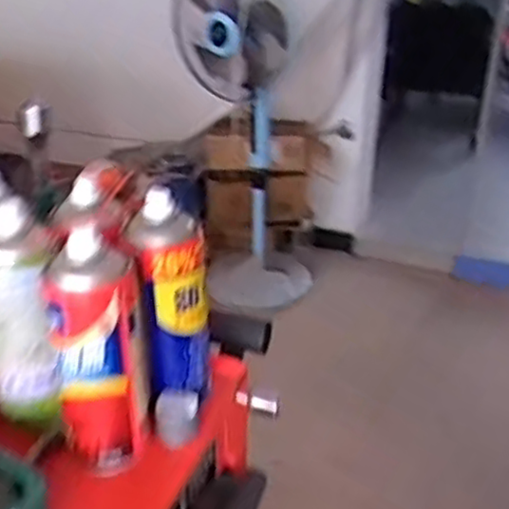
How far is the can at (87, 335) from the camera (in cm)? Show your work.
Edges: (87, 223), (97, 473)
Real size ≈ 17.9 cm
Size in the image = sqrt((97 - 87)^2 + (473 - 223)^2) = 250 px
Focal length ≈ 720 px
Depth = focal length * real size / size in the image = 720 * 17.9 / 250 = 51.6 cm
